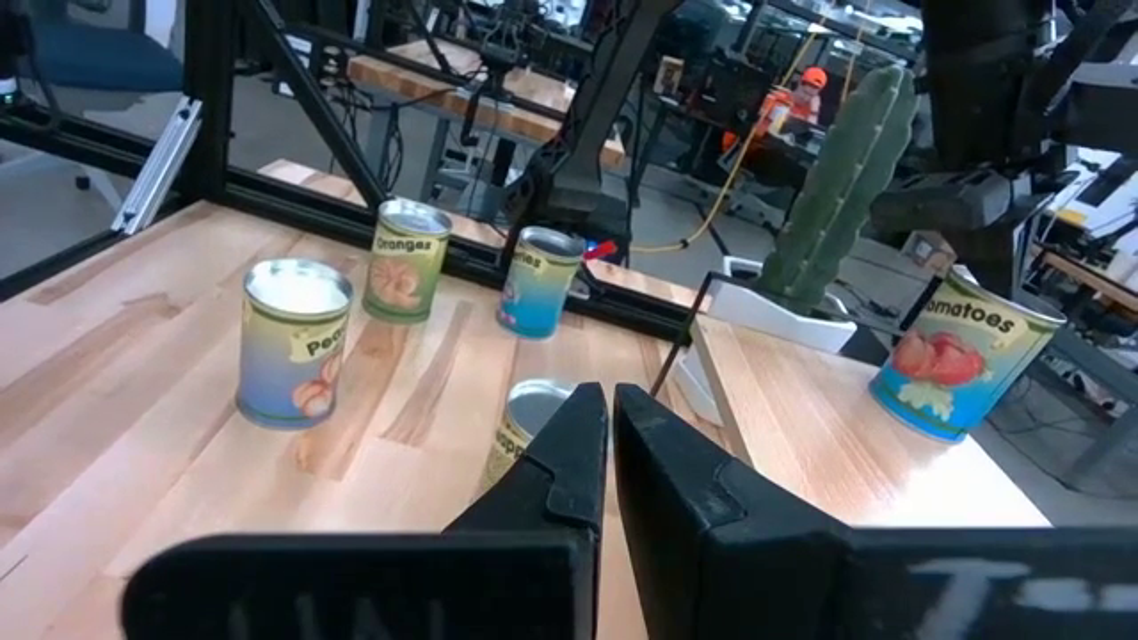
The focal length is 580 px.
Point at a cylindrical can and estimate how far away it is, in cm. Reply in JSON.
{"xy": [297, 292], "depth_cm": 37.1}
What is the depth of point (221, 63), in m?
0.567
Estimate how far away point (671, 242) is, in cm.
369.5
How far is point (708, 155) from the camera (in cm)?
441.4
